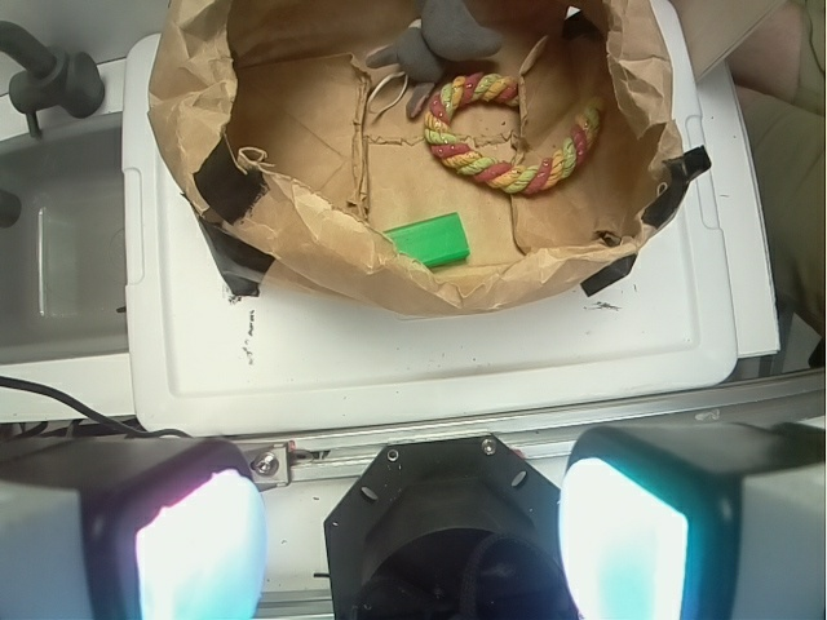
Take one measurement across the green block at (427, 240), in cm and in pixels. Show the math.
True span ≈ 3.0 cm
Endpoints: (422, 221), (434, 266)
Span in pixels = √((434 − 422)² + (266 − 221)²) = 47 px
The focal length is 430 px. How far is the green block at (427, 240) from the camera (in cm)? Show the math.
Depth = focal length × true span ÷ span in pixels = 430 × 3.0 ÷ 47 = 27.4 cm
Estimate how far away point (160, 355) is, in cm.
28.6
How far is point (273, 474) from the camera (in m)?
0.280
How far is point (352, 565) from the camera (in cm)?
25.4
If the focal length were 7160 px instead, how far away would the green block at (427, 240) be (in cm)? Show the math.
Depth = focal length × true span ÷ span in pixels = 7160 × 3.0 ÷ 47 = 457.0 cm
